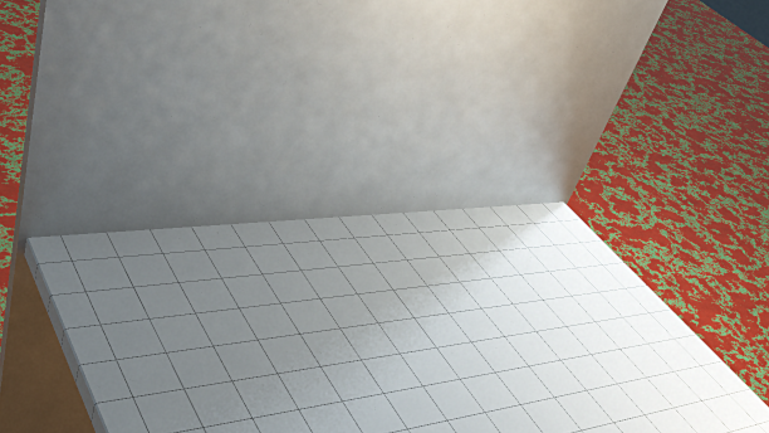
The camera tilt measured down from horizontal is 31°.
